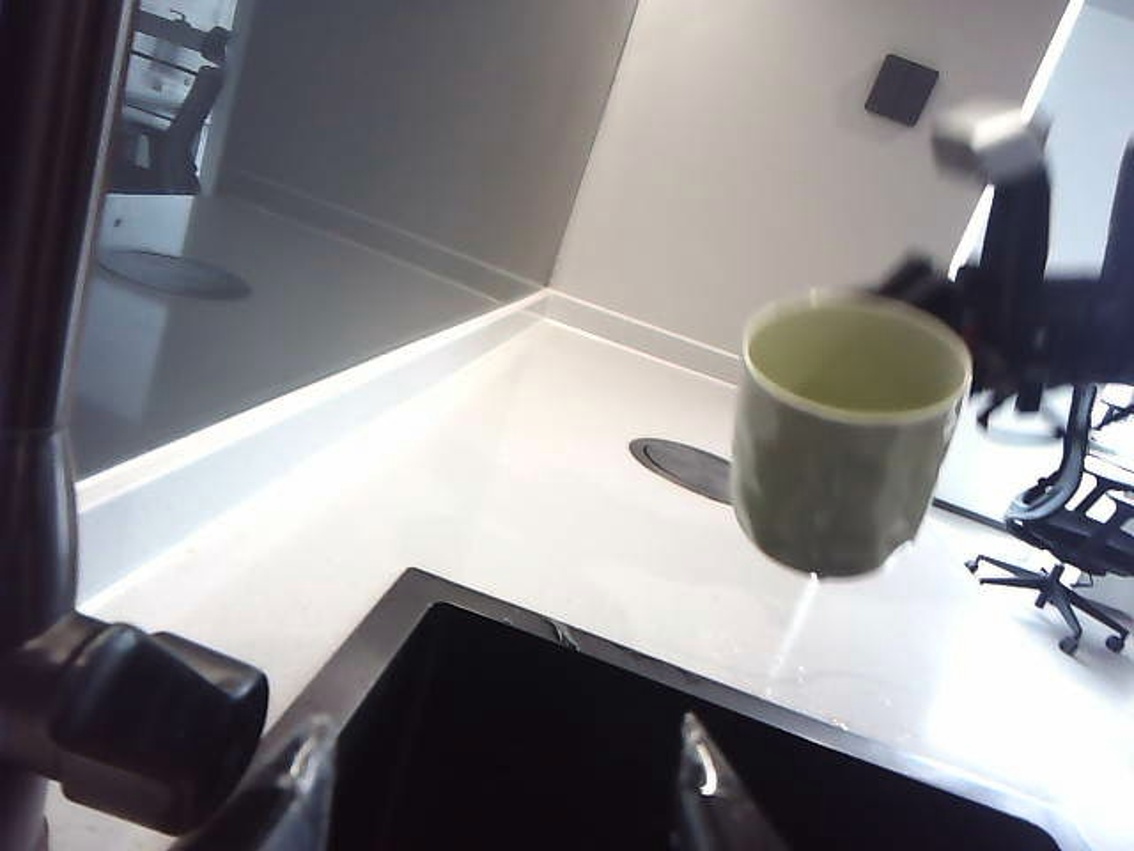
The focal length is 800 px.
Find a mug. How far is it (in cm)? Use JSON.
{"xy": [856, 380], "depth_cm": 37.1}
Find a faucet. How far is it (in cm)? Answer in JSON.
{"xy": [108, 745], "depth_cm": 18.8}
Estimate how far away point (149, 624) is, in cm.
36.7
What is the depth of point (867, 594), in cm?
68.3
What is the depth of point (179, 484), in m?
0.413
